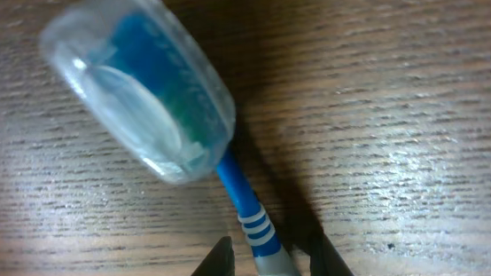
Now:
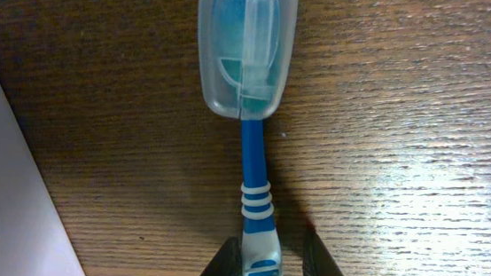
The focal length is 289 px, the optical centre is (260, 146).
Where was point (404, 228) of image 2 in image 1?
[42, 184]
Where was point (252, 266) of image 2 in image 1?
moved
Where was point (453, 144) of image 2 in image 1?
[19, 95]
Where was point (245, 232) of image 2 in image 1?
on the gripper
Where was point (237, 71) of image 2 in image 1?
moved
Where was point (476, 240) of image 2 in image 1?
[113, 192]
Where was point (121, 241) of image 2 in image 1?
out of view
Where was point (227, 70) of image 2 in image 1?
moved
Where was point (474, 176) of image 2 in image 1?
[64, 127]
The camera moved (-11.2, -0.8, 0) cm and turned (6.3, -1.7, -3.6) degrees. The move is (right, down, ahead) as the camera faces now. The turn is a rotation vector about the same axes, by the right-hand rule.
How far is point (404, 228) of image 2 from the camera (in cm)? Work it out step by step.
In image 1: (42, 184)
Lens distortion: small
With the camera's turn undone = (42, 184) rotated by (-6.3, 1.7, 3.6) degrees = (49, 202)
Disparity in x = 49 - 404 = -355 px
Pixels from centre = 49 - 260 = -211 px
Depth = (focal length * move right - pixels from centre * move ahead) / disparity = (289 * (-11.2) - (-211) * 0) / (-355) = (-3236.8 - 0) / (-355) = -3236.8 / (-355) = 9.1 cm
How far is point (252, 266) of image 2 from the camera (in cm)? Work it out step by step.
In image 1: it moved, so can't triangulate
Estimated depth ≈ 8.6 cm
